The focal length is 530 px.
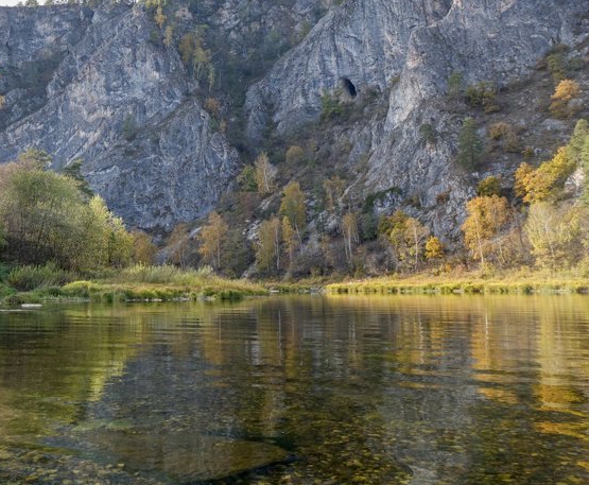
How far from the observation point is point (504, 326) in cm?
1974

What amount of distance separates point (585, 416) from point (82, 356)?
981cm

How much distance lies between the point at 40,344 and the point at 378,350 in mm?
8614

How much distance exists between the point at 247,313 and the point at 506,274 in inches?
1919

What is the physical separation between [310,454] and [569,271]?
63549 millimetres

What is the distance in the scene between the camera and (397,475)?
4804 mm

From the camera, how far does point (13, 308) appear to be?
2768cm

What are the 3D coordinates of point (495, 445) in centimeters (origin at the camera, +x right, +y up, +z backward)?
(206, -208, -568)

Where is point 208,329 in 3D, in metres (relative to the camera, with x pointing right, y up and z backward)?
(-3.05, -3.06, -18.96)

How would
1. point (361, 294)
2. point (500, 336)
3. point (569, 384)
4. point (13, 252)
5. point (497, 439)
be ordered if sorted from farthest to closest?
point (361, 294)
point (13, 252)
point (500, 336)
point (569, 384)
point (497, 439)

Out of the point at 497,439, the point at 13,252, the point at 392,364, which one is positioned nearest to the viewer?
the point at 497,439

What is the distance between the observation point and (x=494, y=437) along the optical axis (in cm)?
596

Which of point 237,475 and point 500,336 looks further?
point 500,336

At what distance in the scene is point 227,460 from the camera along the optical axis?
16.9 ft

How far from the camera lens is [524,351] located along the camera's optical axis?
13.1 m

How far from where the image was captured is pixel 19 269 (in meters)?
37.9

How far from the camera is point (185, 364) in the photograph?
11086 millimetres

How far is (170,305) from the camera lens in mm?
36007

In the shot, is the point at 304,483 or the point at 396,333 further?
the point at 396,333

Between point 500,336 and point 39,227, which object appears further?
point 39,227

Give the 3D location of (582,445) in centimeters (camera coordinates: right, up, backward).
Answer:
(293, -206, -566)

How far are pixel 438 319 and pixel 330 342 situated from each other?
30.5ft

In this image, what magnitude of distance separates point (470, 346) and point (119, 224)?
5787 centimetres
